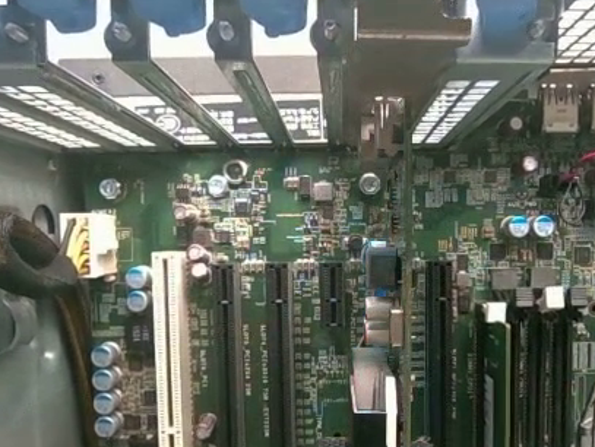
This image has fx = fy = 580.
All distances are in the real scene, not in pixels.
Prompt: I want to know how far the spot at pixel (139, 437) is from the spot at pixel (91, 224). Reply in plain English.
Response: That's roughly 8.6 cm.

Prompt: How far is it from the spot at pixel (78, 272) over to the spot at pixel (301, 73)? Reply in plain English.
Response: Around 10.5 cm.

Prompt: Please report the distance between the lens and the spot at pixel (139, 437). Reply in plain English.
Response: I'd estimate 22.5 cm.

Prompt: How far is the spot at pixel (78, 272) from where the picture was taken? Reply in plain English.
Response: I'd say 19.1 cm.

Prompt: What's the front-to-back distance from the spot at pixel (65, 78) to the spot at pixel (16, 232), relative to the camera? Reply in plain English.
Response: 5.0 cm, approximately.

